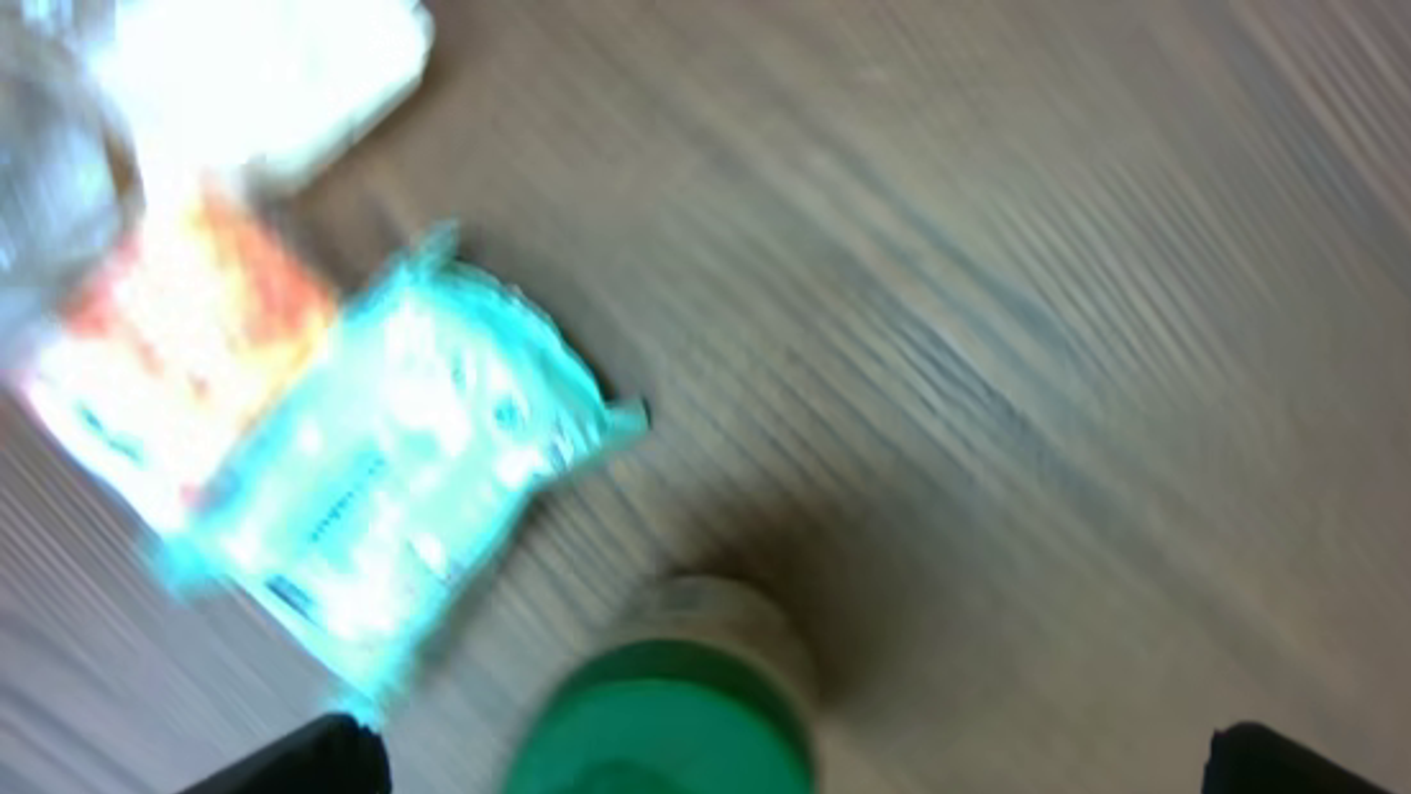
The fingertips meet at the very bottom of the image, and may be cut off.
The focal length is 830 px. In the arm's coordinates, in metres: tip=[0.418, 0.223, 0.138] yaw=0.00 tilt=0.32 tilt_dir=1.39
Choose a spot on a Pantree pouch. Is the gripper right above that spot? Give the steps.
Pantree pouch: at (446, 411)
Going straight down, the gripper lands at: (785, 518)
Gap right in the image ≈ -0.087 m
Gap up in the image ≈ 0.032 m
Image right, in the arm's axes = (cos(yaw), sin(yaw)) = (cos(0.00), sin(0.00)) = (1.000, 0.000)
Image up, in the arm's axes = (-sin(yaw), cos(yaw)) = (0.000, 1.000)
Move = gap right * image right + gap up * image up = -0.087 * (1.000, 0.000) + 0.032 * (0.000, 1.000) = (-0.087, 0.032) m
Goal = tip + move = (0.418, 0.223) + (-0.087, 0.032) = (0.331, 0.255) m
Distance to move = sqrt((-0.087)^2 + 0.032^2) = 0.093 m
Lined up (within 0.02 m)? 0.093 >= 0.02, so no
